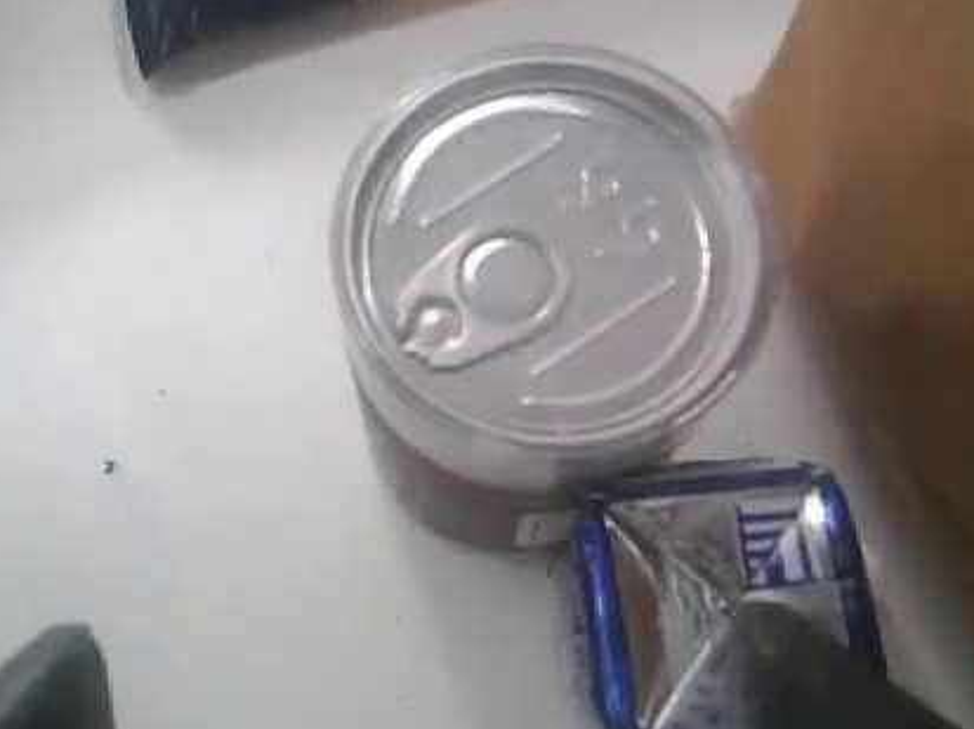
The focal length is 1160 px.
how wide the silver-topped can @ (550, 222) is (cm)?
7.6 centimetres
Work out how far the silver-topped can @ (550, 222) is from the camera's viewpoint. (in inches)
7.7 inches
